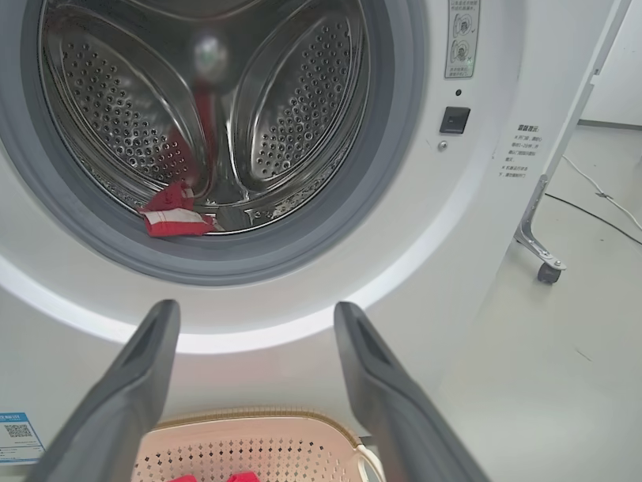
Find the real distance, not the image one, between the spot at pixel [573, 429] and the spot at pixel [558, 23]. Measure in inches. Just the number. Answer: 24.5
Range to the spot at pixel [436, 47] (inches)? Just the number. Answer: 11.3
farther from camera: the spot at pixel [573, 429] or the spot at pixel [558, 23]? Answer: spot at pixel [573, 429]
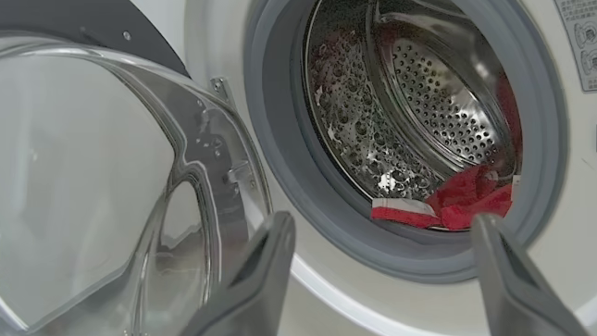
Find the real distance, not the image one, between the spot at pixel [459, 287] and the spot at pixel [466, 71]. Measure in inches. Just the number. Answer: 14.7
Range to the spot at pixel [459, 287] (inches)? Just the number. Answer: 15.9
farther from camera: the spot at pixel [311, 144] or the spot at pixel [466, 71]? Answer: spot at pixel [466, 71]
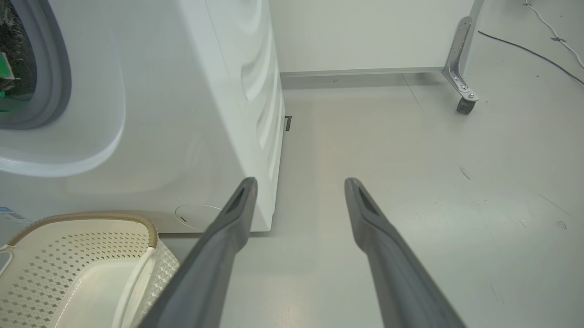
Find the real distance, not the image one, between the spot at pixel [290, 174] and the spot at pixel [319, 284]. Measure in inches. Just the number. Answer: 10.1
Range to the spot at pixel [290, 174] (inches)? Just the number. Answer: 22.1
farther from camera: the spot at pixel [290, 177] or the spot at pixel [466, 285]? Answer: spot at pixel [290, 177]
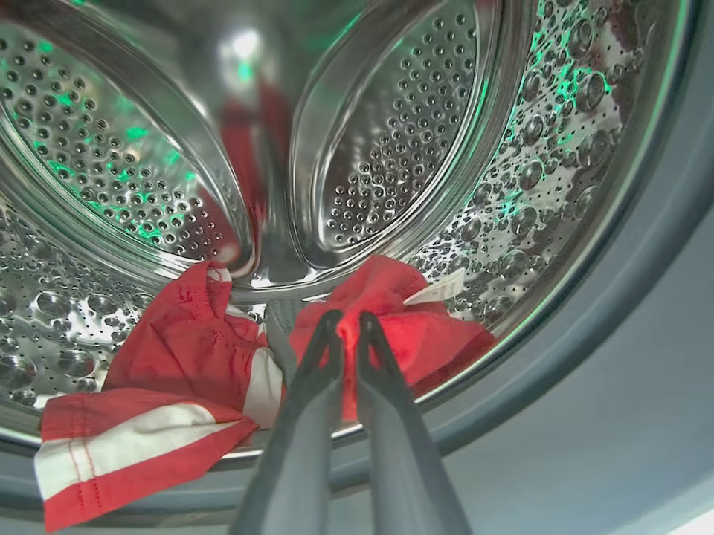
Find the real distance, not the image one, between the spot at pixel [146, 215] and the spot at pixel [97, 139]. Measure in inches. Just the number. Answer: 3.1
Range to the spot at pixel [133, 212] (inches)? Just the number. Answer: 13.7
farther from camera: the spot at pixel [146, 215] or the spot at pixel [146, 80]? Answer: spot at pixel [146, 215]
